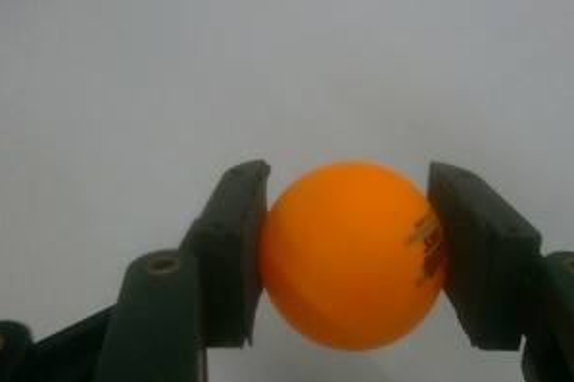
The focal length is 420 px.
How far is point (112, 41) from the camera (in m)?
0.230
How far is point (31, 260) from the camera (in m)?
0.165
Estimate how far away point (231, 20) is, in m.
0.241
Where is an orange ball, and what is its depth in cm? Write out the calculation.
Position in the image: (352, 252)
Endpoints: (352, 164), (352, 350)
Size in the image = 350 − 164 = 186 px
True size ≈ 3.5 cm
Depth = focal length × true size / size in the image = 420 × 3.5 / 186 = 7.9 cm
